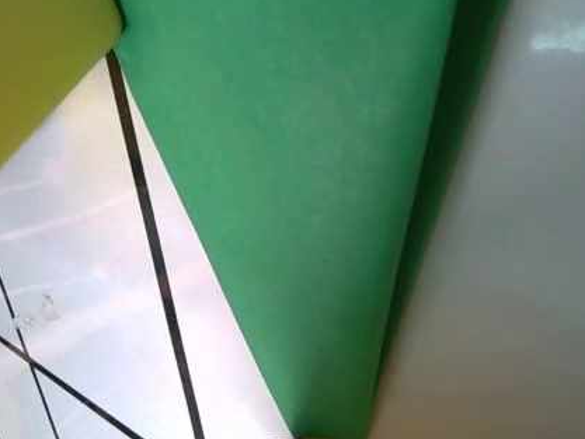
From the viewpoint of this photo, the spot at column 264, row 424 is 9.8 centimeters away.
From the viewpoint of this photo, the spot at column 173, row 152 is 8.6 centimeters away.
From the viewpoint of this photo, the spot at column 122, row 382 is 13.7 centimeters away.
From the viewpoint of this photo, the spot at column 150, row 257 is 10.5 centimeters away.
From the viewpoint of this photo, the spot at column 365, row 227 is 6.5 centimeters away.
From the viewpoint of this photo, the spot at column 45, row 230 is 13.7 centimeters away.
